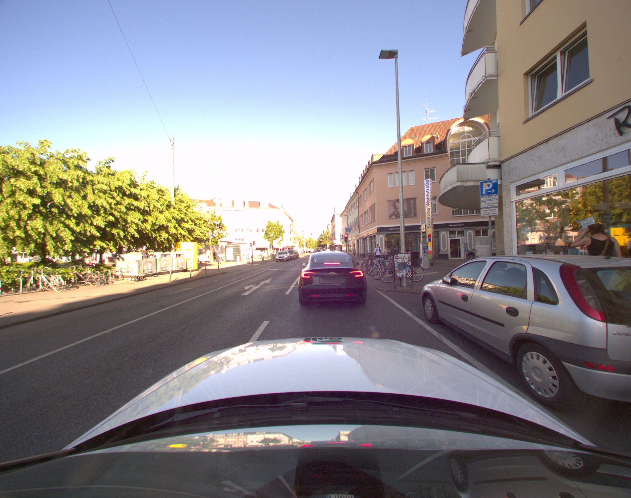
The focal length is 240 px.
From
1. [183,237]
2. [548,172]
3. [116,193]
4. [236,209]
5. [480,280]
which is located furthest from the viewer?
[236,209]

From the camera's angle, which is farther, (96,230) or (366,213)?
(366,213)

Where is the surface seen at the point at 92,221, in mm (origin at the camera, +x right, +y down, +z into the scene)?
(-11380, -1310, 11810)

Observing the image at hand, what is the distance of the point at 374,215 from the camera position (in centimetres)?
2886

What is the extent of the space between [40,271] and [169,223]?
767 cm

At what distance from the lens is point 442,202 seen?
1243cm

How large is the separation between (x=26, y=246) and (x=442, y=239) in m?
29.4

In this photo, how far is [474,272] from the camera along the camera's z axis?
3.52m

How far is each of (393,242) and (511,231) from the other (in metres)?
22.9

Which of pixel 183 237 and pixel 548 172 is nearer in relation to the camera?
pixel 548 172

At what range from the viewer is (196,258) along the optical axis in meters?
20.3

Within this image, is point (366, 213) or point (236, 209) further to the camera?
point (236, 209)

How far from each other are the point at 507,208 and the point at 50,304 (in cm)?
1597

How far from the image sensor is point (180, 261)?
710 inches

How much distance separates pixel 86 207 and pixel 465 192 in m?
17.9

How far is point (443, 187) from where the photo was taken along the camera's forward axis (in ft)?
33.9

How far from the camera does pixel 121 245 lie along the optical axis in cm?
1423

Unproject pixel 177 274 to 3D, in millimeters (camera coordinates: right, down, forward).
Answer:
(-10481, 1935, 17376)

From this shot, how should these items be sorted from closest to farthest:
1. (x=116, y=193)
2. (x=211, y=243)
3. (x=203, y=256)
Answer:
(x=116, y=193), (x=211, y=243), (x=203, y=256)

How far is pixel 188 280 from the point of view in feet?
45.2

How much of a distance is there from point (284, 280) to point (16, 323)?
8.33 m

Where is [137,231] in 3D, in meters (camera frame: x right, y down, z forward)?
(-12.07, -1.04, 15.64)

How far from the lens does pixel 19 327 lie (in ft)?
18.9
